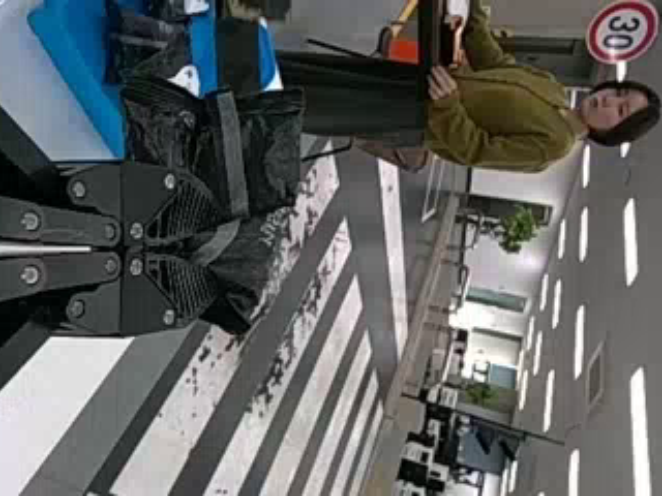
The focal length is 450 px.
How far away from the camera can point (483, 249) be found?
28.606ft

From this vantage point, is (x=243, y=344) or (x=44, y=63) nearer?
(x=44, y=63)

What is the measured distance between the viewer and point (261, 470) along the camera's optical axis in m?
2.991

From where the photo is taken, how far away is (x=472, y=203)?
8.939m

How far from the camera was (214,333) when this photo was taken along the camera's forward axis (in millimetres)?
2203

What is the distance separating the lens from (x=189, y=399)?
6.935 feet

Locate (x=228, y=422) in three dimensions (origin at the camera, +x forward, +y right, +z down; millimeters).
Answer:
(2482, -550, 949)

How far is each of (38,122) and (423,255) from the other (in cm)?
731.1

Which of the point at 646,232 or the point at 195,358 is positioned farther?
the point at 646,232

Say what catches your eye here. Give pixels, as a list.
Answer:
- wrinkled black packet (272, 156)

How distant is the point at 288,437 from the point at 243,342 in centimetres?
123.7

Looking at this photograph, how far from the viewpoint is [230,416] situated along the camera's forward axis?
8.153ft

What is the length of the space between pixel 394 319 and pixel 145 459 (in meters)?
4.429

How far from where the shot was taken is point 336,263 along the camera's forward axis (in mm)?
3583

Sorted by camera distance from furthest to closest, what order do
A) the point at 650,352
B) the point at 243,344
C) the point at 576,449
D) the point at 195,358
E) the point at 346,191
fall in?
the point at 576,449
the point at 650,352
the point at 346,191
the point at 243,344
the point at 195,358

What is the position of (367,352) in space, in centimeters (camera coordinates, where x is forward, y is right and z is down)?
(497.3, 40.8, 115.8)

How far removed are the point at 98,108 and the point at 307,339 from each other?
2.901 meters

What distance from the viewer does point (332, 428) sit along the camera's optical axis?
426.7cm
